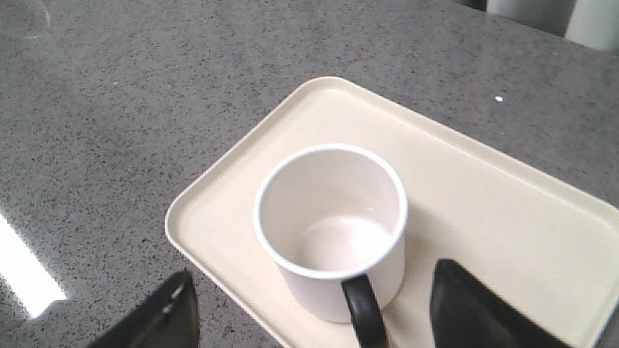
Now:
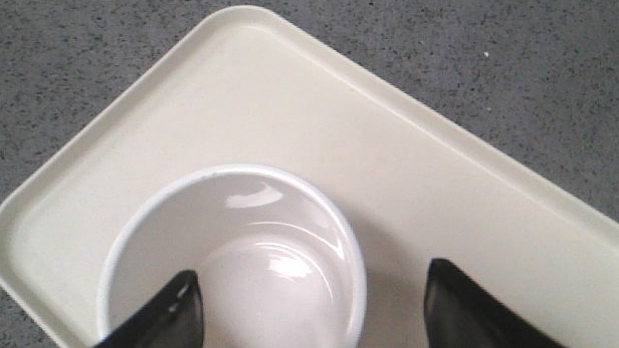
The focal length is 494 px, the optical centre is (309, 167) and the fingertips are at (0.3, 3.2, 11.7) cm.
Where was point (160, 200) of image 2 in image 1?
[278, 172]
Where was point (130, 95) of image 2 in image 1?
[254, 133]
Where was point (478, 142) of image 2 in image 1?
[494, 153]
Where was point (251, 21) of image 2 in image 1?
[331, 87]
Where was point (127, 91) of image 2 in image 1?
[252, 130]
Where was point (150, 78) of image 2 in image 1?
[266, 122]
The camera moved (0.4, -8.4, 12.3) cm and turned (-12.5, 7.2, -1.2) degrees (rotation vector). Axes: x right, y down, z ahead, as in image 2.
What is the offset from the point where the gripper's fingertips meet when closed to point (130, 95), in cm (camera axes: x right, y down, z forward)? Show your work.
In image 1: (254, 133)
Lens distortion: small
Without the rotation = (254, 133) rotated by (12.5, -7.2, 1.2) degrees = (188, 17)
Parallax in y = 17 - 95 = -78 px
Pixels from centre = 17 - 167 = -150 px
Depth = (focal length * move down - pixels from centre * move ahead) / parallax = (494 * (-8.4) - (-150) * 12.3) / (-78) = (-4149.6 - (-1845)) / (-78) = -2304.6 / (-78) = 29.5 cm
Right of the camera = (x - centre x) * depth / focal length = (130 - 309) * 29.5 / 494 = -10.7 cm
Down from the camera = (y - centre y) * depth / focal length = (95 - 167) * 29.5 / 494 = -4.3 cm
Offset = (right, down, depth) - fingertips = (-10.7, -4.3, 29.5) - (0.3, 3.2, 11.7) = (-11.0, -7.5, 17.8) cm
Between the fingers? no
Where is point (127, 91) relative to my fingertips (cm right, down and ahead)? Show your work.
In image 1: (252, 130)
Lens distortion: small
Without the rotation = (252, 130) rotated by (12.5, -7.2, 1.2) degrees = (186, 14)
Parallax in y = 14 - 91 = -77 px
Pixels from centre = 14 - 167 = -153 px
Depth = (focal length * move down - pixels from centre * move ahead) / parallax = (494 * (-8.4) - (-153) * 12.3) / (-77) = (-4149.6 - (-1881.9)) / (-77) = -2267.7 / (-77) = 29.5 cm
Right of the camera = (x - centre x) * depth / focal length = (127 - 309) * 29.5 / 494 = -10.9 cm
Down from the camera = (y - centre y) * depth / focal length = (91 - 167) * 29.5 / 494 = -4.5 cm
Offset = (right, down, depth) - fingertips = (-10.9, -4.5, 29.5) - (0.3, 3.2, 11.7) = (-11.2, -7.7, 17.8) cm
Between the fingers? no
